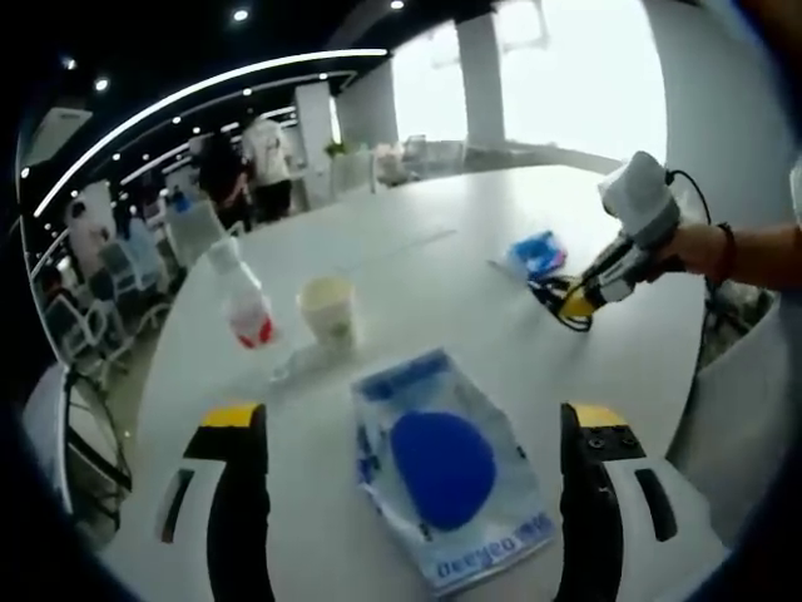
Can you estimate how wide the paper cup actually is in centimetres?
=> 5.6 cm
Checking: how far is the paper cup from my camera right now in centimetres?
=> 30.6 cm
